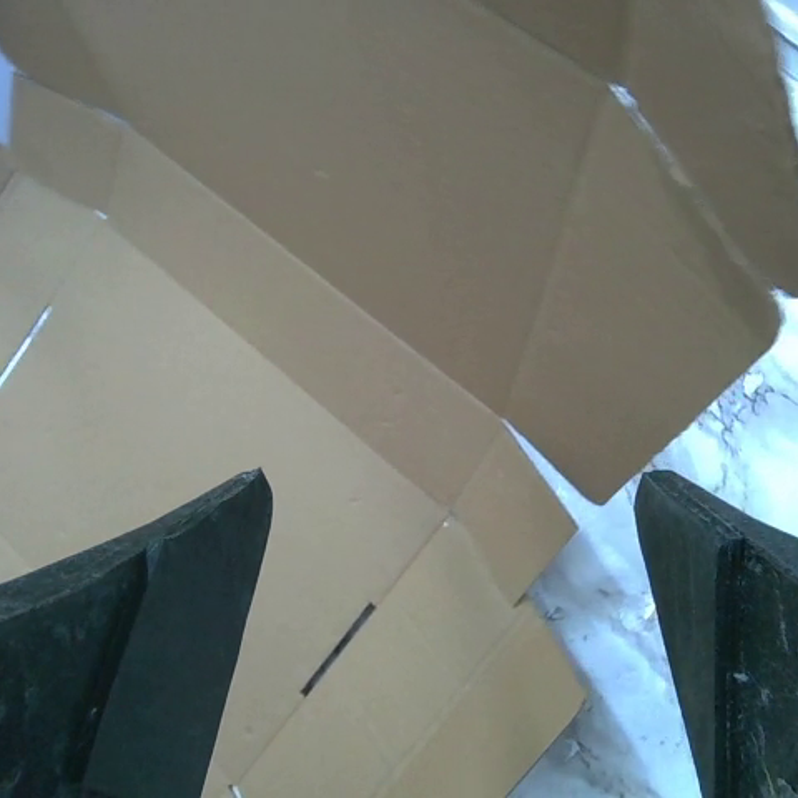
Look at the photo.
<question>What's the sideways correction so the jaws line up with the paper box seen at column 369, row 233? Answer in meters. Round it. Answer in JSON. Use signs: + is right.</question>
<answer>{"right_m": -0.03}</answer>
